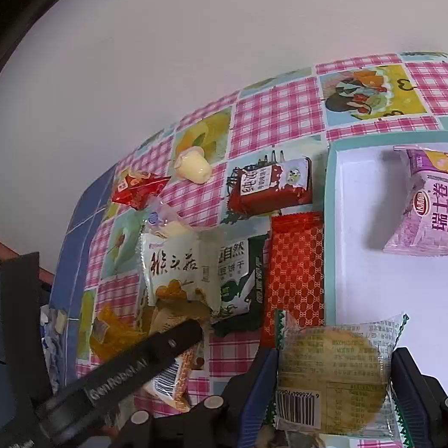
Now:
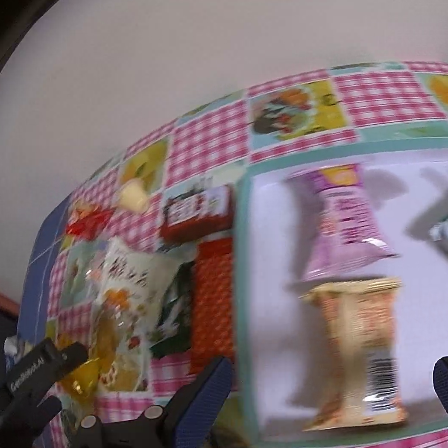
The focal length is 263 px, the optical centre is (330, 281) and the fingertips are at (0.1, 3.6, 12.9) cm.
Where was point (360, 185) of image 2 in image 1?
out of view
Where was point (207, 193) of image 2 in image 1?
[284, 165]
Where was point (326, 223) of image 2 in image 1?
[420, 202]
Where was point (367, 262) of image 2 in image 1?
[447, 252]
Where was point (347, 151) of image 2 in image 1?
[432, 137]
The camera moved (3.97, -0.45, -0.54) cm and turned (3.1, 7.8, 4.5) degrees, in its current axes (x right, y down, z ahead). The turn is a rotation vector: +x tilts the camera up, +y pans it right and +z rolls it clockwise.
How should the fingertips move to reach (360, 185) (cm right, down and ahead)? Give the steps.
Match in image 1: out of view, so can't triangulate
Estimated depth ≈ 18.8 cm
Right of the camera ≈ 2.2 cm
Down from the camera ≈ -7.2 cm
From the fingertips = (right, down, depth) − fingertips = (2.2, -7.2, 18.8) − (0.1, 3.6, 12.9) = (2.1, -10.8, 5.9) cm
Between the fingers? no
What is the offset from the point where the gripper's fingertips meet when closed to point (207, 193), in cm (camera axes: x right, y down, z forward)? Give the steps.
Match in image 1: (284, 165)
Lens distortion: too large to triangulate
Estimated depth ≈ 22.4 cm
Right of the camera ≈ -11.9 cm
Down from the camera ≈ -8.5 cm
From the fingertips = (right, down, depth) − fingertips = (-11.9, -8.5, 22.4) − (0.1, 3.6, 12.9) = (-12.0, -12.1, 9.5) cm
Between the fingers? no
